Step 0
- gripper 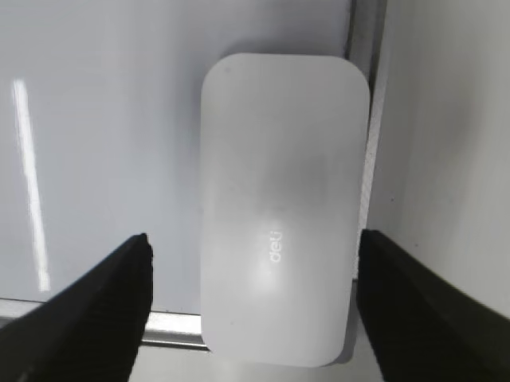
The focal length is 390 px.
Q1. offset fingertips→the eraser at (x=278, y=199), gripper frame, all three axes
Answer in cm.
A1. right 1.0 cm; up 0.4 cm; forward 3.2 cm

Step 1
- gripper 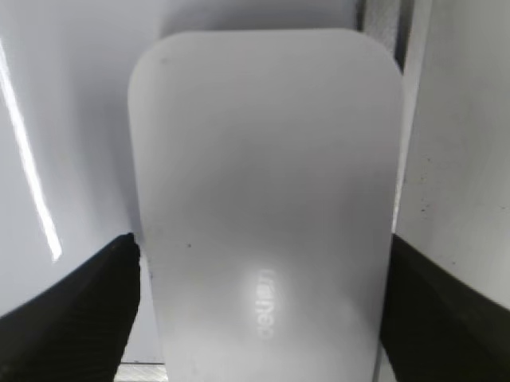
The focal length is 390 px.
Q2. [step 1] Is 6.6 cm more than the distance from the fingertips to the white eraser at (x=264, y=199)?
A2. yes

